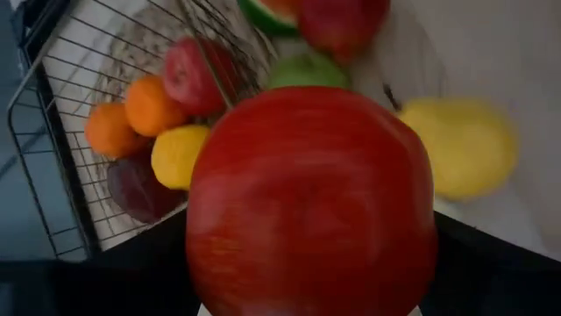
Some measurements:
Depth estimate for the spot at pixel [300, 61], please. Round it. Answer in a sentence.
The distance between the lens and the spot at pixel [300, 61] is 10 in.
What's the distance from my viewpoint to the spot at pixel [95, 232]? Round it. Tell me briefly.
The spot at pixel [95, 232] sits 19 in from the camera.
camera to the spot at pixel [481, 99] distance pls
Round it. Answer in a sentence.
The distance between the lens and the spot at pixel [481, 99] is 10 in.
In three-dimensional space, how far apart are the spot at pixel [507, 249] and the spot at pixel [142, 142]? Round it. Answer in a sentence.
The actual distance between the spot at pixel [507, 249] and the spot at pixel [142, 142] is close to 14 in.
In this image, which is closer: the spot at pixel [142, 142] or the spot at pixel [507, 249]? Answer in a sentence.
Looking at the spot at pixel [142, 142] and the spot at pixel [507, 249], what sits nearer the lens is the spot at pixel [507, 249].
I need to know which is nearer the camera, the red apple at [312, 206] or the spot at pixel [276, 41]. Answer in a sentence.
In the comparison between the red apple at [312, 206] and the spot at pixel [276, 41], the closer to the camera is the red apple at [312, 206].
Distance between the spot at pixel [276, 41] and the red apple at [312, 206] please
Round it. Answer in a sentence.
The distance separating the spot at pixel [276, 41] and the red apple at [312, 206] is roughly 12 in.
